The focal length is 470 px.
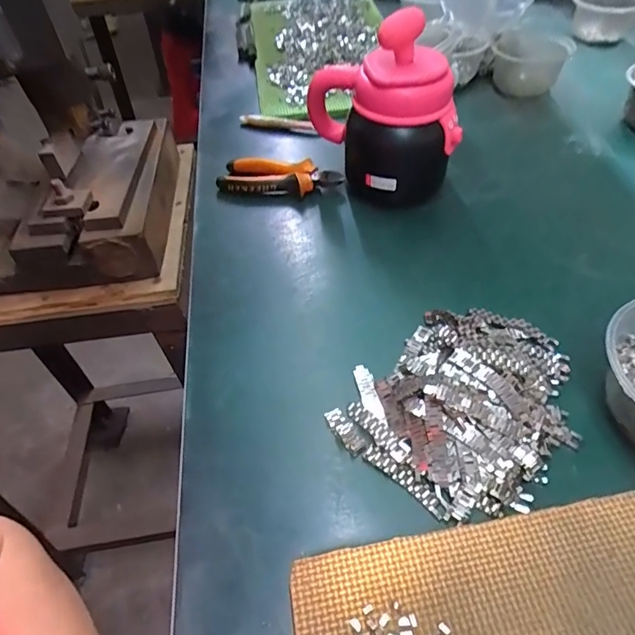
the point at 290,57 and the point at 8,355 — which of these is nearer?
the point at 290,57

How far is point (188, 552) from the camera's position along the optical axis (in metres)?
0.313

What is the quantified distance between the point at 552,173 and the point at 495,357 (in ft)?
1.035

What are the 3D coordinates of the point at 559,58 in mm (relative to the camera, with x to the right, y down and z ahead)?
(342, -368, 661)

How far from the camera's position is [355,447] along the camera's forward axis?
349mm

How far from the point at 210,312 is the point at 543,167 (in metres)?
0.428

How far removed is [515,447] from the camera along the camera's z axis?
32.3 centimetres

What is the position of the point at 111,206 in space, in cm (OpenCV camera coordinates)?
(-19.9, -10.7, 45.1)

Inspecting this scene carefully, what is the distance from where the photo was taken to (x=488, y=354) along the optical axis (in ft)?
1.182

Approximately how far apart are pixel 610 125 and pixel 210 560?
706mm

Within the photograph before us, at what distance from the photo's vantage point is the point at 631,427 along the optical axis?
1.095ft

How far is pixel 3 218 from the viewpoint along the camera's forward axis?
48.8cm

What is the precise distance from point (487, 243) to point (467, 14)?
1.446 ft

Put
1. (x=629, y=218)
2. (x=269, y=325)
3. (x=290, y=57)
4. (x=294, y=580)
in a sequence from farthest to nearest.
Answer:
(x=290, y=57) > (x=629, y=218) > (x=269, y=325) > (x=294, y=580)

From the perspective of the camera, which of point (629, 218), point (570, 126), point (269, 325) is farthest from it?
point (570, 126)

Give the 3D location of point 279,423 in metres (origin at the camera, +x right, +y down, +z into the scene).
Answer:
(-0.031, 0.085, 0.375)

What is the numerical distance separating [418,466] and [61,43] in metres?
0.459

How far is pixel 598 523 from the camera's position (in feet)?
0.992

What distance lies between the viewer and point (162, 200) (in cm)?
50.5

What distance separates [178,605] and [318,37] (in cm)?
84.8

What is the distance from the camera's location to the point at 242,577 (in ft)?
0.988

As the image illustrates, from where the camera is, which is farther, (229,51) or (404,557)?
(229,51)
